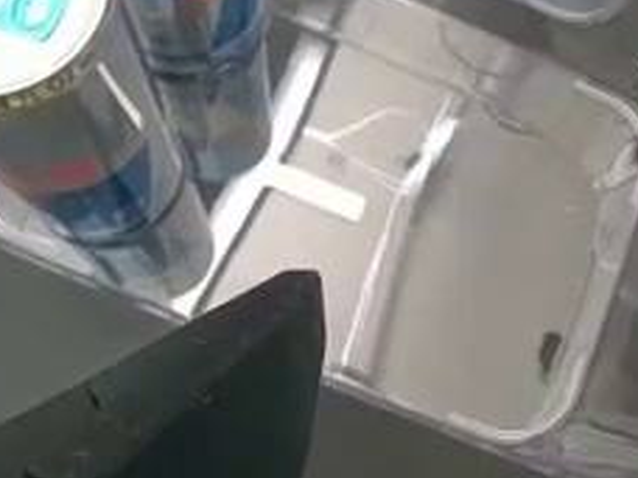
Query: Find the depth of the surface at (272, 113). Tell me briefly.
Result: It's roughly 34.7 cm from the lens.
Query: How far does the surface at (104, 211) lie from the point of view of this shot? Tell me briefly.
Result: Estimated at 27.1 cm.
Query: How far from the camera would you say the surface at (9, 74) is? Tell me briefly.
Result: Estimated at 20.0 cm.
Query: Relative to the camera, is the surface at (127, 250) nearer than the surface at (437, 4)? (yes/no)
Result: Yes
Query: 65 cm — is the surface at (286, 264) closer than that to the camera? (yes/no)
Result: Yes
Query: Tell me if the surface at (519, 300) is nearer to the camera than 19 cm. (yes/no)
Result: No
